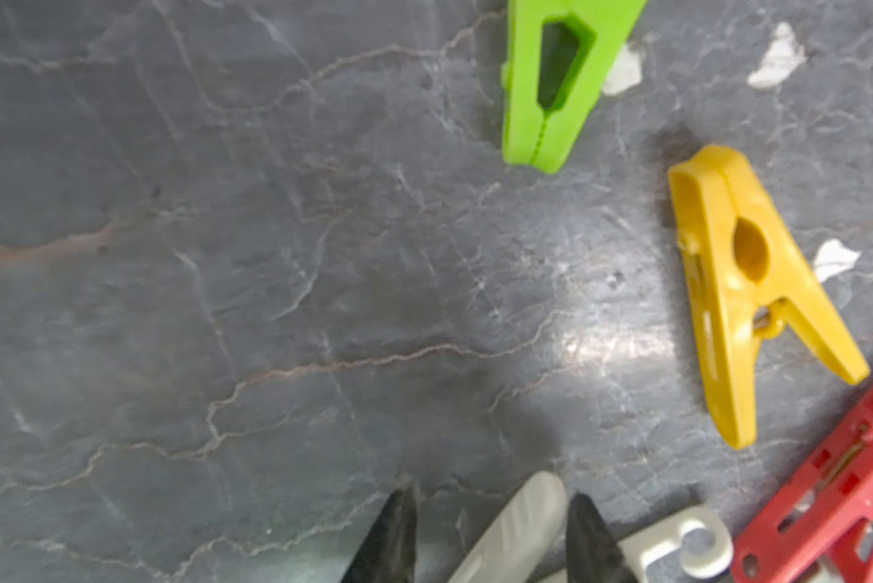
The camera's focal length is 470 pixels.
Operator: Taking x to grow rightward, would the offset dx = x_centre - x_object for the yellow pin at pixel (741, 295) be negative or positive?
(1) positive
(2) negative
Robot: (2)
Operator: From the camera's view, which side of the yellow pin at pixel (741, 295) should I push, right or left, to slide it toward the white clothespin at pixel (501, 552)?
(1) right
(2) left
Robot: (1)
